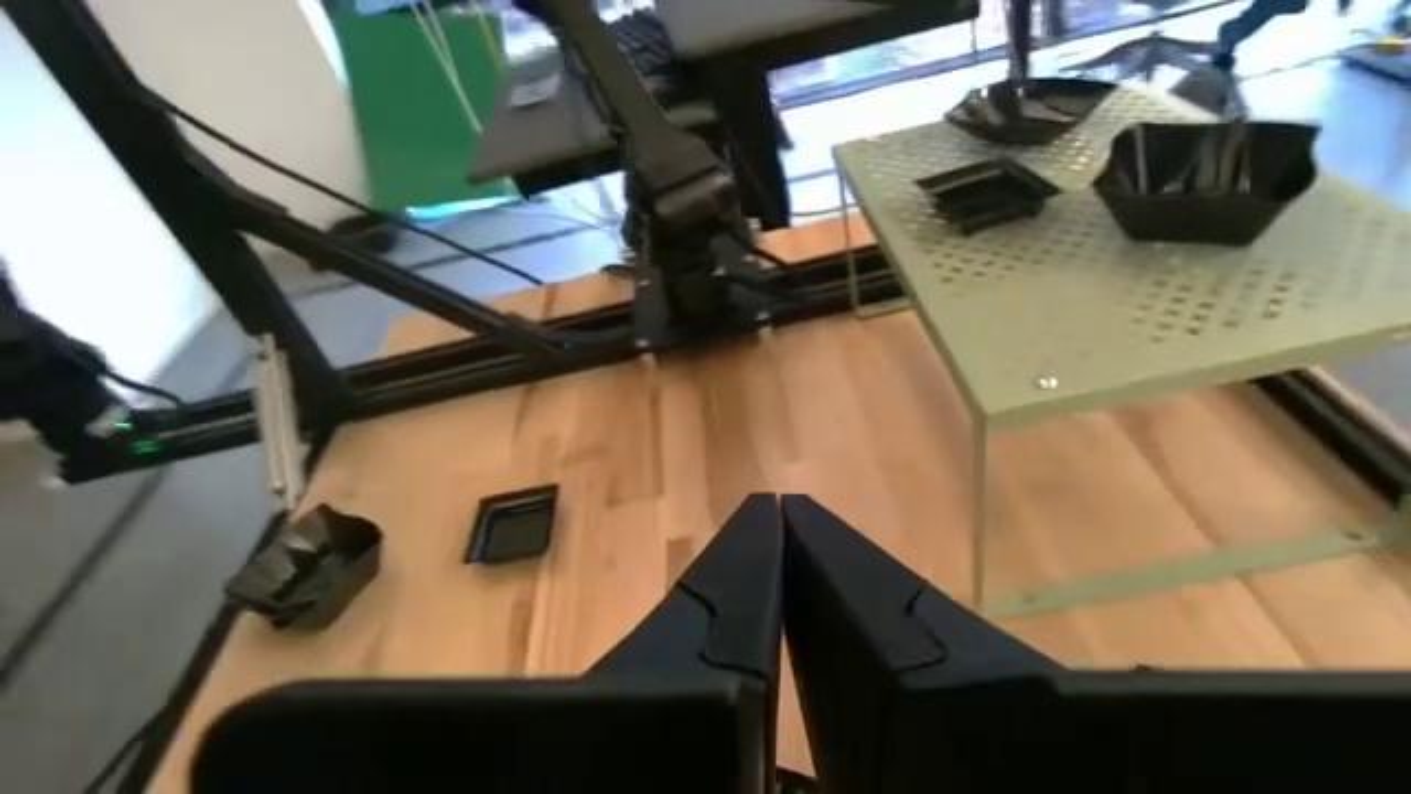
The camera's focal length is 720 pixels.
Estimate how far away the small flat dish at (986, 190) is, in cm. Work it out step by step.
Real size ≈ 6.0 cm
Opposite edges: (936, 208), (1042, 178)
Apparent size = √((1042 − 936)² + (208 − 178)²) = 110 px
Depth = focal length × real size ÷ apparent size = 720 × 6.0 ÷ 110 = 39.3 cm
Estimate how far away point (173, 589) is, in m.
0.541
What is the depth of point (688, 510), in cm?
49.6
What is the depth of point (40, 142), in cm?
216.7
